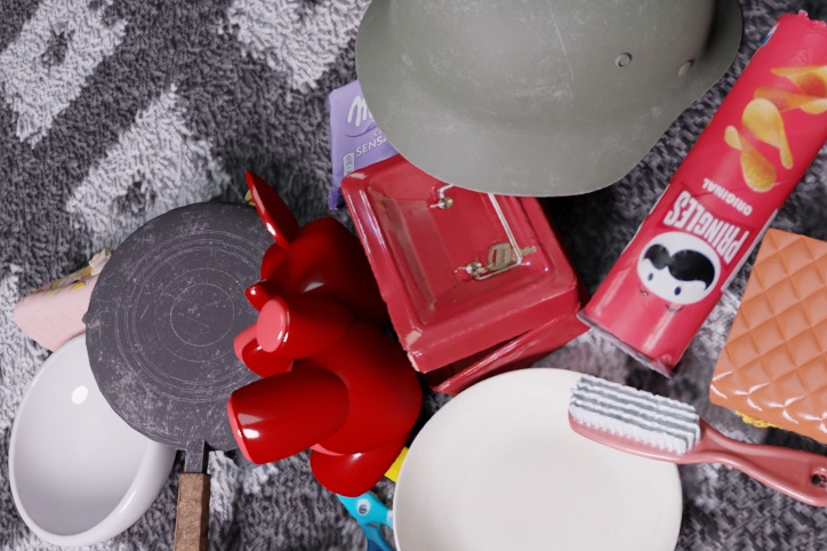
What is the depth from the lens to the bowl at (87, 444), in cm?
88.3
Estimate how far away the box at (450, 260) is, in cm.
73.8
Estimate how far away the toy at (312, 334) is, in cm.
73.0
